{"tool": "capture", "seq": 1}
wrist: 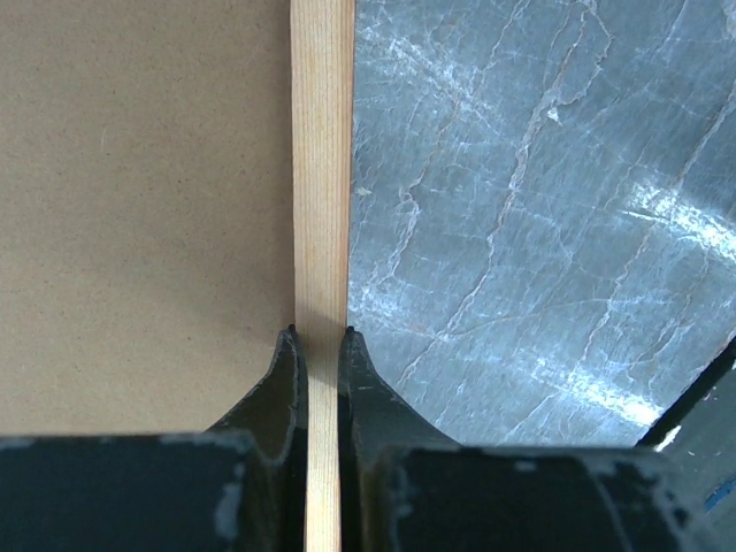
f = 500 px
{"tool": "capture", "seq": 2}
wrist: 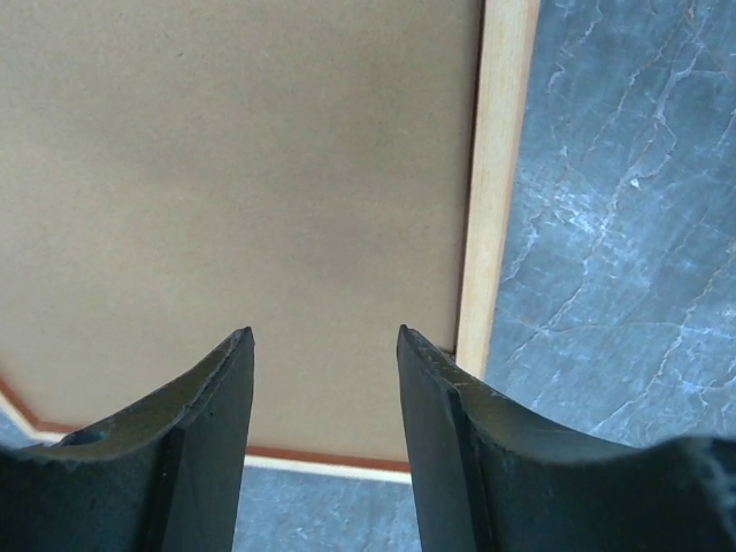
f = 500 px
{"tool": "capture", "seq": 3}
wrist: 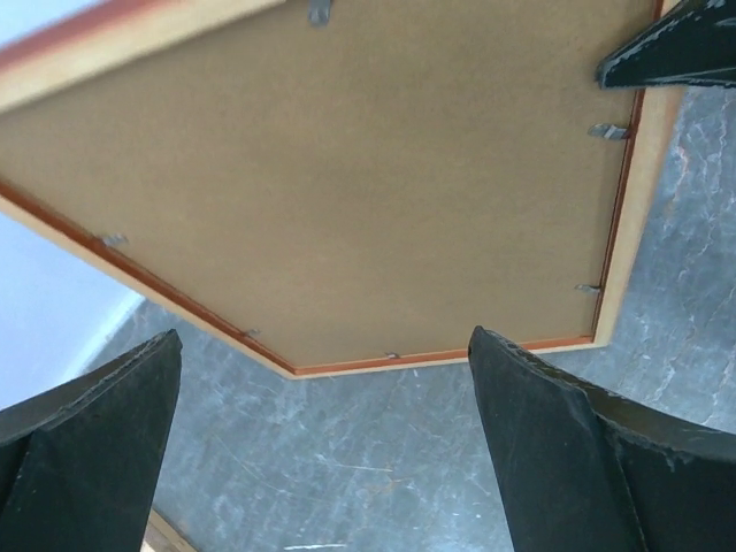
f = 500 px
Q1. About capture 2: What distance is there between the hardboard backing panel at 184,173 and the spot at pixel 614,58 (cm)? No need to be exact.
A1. 25cm

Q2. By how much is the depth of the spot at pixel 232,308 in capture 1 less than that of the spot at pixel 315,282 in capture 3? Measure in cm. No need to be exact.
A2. 20cm

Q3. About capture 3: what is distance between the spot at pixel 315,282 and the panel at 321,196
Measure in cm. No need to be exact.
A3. 11cm

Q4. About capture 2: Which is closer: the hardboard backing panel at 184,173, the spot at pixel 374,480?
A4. the hardboard backing panel at 184,173

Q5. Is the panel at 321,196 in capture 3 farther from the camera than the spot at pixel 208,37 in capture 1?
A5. yes

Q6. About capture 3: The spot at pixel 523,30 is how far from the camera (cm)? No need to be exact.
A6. 19cm

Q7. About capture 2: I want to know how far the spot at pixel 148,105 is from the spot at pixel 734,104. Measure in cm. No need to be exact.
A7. 31cm

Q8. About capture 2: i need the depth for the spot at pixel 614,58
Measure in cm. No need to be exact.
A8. 30cm

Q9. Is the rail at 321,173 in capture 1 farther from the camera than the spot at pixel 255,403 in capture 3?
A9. no

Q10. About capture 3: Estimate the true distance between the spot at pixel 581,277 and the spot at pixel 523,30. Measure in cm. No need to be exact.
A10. 22cm

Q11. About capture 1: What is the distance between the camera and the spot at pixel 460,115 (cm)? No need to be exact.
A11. 19cm

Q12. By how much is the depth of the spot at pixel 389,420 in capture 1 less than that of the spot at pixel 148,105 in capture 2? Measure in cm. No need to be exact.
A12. 13cm

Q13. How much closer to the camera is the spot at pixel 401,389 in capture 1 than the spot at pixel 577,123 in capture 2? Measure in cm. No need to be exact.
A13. 6cm

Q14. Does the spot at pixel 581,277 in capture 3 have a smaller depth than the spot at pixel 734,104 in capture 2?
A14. no

